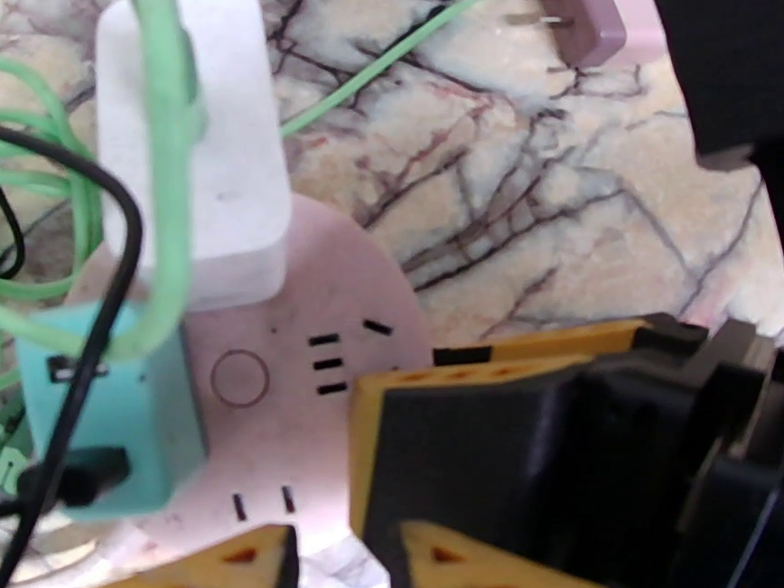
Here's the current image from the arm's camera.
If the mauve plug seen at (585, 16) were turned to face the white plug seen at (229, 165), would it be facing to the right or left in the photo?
left
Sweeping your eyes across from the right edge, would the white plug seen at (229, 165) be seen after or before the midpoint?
after
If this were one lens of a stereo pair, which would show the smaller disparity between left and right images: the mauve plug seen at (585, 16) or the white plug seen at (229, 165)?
the mauve plug
